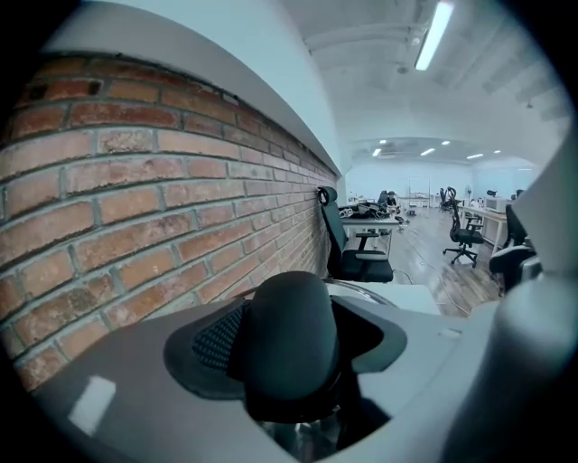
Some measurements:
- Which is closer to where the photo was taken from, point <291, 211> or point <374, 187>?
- point <291, 211>
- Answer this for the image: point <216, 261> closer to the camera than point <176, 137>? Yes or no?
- no
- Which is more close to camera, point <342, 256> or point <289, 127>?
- point <289, 127>
